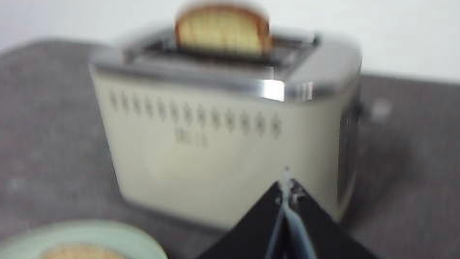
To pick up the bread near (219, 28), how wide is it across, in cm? 4.4 cm
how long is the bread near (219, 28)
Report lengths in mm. 87 mm
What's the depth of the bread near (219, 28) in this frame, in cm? 39.3 cm
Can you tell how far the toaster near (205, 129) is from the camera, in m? 0.365 m
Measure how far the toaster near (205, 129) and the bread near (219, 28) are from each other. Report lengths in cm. 9.5 cm
